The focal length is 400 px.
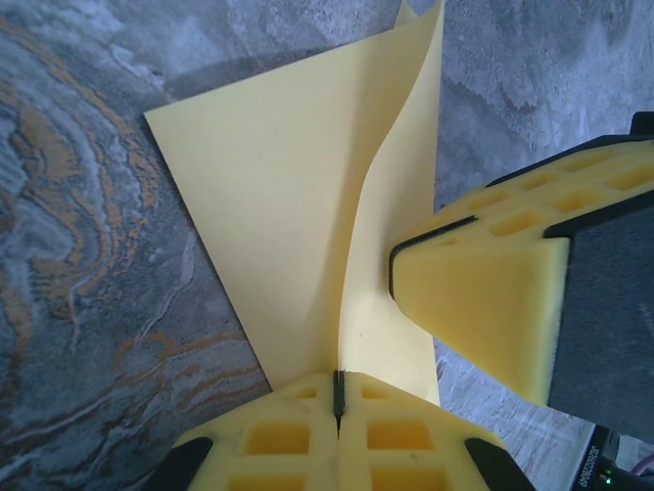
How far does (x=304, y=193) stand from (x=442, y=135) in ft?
0.20

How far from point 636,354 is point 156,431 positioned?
0.281 ft

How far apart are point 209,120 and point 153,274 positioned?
28mm

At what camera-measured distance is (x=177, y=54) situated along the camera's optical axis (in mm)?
64

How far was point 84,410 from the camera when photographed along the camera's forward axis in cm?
5.9

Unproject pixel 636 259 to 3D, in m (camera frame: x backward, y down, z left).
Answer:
(-0.066, 0.002, -0.051)

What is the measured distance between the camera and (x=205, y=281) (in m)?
0.07

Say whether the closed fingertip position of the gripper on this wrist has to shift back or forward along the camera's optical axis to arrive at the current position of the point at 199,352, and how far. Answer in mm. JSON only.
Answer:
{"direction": "back", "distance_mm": 21}

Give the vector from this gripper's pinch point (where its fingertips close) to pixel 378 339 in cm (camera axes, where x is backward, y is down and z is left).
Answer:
(-1.1, -1.1, -1.1)

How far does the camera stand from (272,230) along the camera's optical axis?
0.08 metres

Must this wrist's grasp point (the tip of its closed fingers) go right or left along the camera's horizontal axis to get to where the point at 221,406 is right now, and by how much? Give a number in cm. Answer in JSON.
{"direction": "left", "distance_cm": 2.3}

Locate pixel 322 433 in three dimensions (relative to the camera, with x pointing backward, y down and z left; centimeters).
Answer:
(-6.5, 3.0, 0.2)

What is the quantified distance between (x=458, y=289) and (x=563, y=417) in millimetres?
254

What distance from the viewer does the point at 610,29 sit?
258mm

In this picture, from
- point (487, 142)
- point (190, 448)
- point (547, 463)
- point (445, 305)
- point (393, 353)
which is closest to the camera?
point (190, 448)

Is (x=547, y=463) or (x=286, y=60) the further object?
(x=547, y=463)

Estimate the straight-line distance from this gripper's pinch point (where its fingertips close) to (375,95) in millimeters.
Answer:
71

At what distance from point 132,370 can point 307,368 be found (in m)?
0.04

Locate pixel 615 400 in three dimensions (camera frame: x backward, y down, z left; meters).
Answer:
(-0.075, 0.029, -0.054)

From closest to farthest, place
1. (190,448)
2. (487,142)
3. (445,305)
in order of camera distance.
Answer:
1. (190,448)
2. (445,305)
3. (487,142)

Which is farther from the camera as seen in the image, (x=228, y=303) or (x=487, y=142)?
(x=487, y=142)

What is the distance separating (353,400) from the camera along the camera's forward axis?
0.249ft

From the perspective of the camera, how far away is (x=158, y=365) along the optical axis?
6.7 cm

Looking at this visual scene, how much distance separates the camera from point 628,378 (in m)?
0.07

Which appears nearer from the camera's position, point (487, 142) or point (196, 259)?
point (196, 259)

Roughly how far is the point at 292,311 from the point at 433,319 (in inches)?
1.28

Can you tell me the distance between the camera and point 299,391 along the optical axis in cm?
8.0
